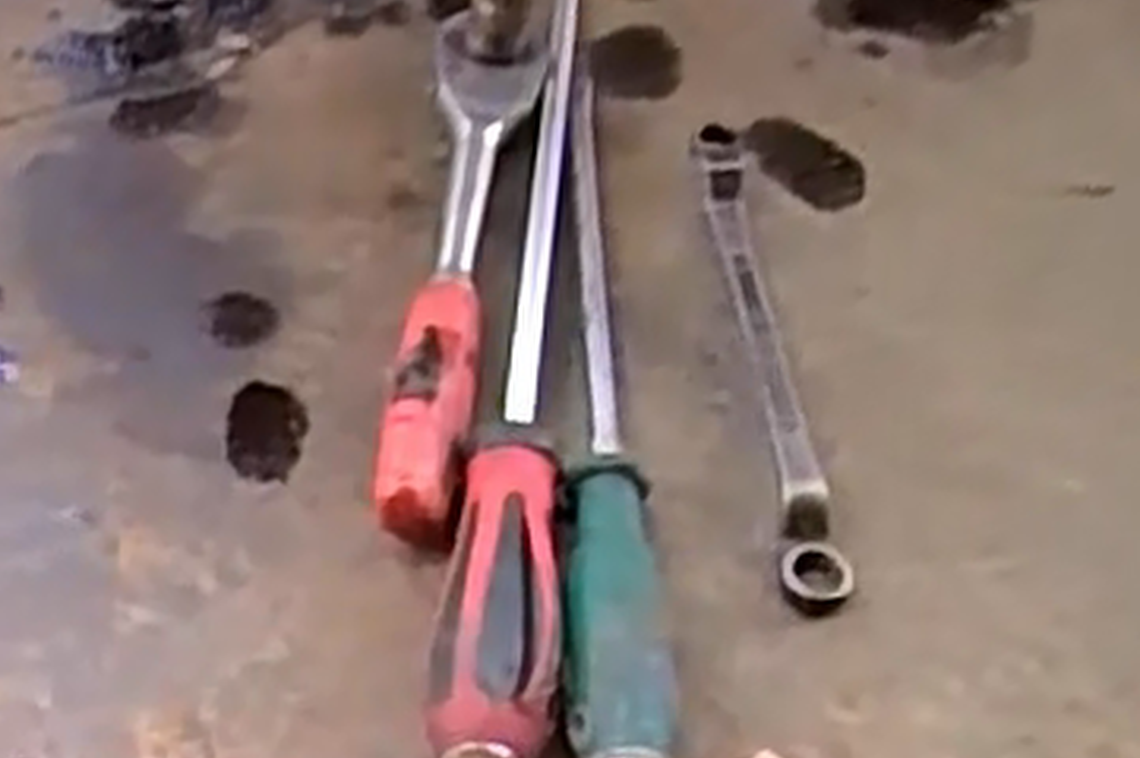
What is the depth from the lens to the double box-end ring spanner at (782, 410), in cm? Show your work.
Opposite edges: (700, 128), (827, 616)
Physical size across the line of sight ≈ 16.5 cm
Apparent size = √((827 - 700)² + (616 - 128)²) = 504 px
Focal length ≈ 1900 px
Depth = focal length · physical size / apparent size = 1900 · 16.5 / 504 = 62.2 cm
